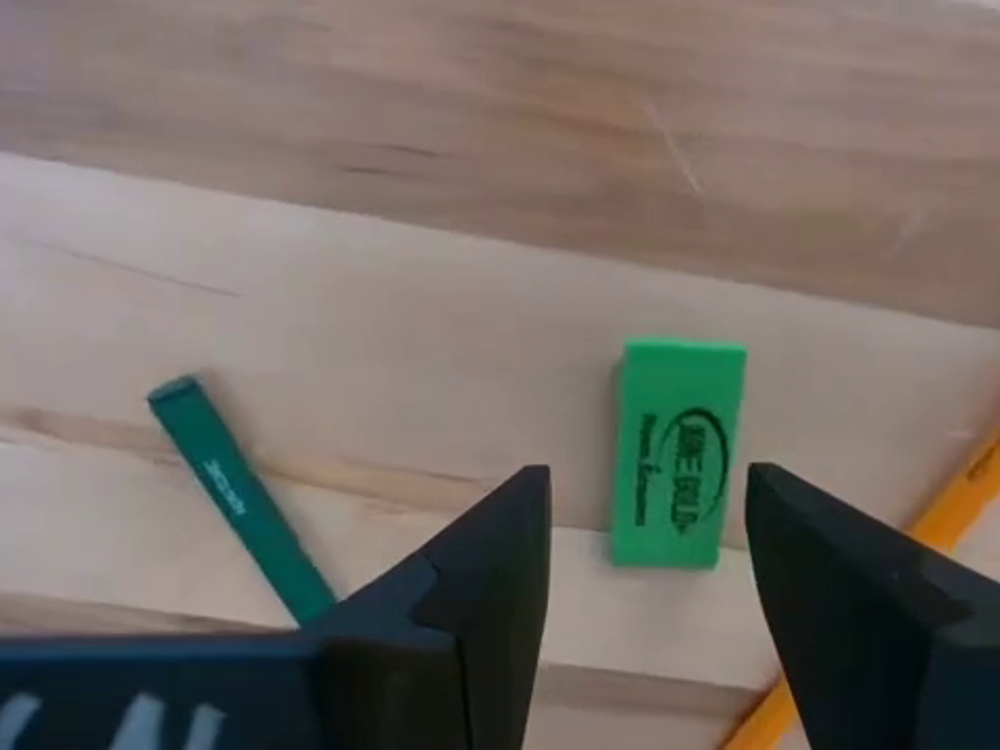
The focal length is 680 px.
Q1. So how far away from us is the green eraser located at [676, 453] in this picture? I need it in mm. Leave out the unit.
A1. 115

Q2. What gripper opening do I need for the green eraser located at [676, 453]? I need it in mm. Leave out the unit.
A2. 21

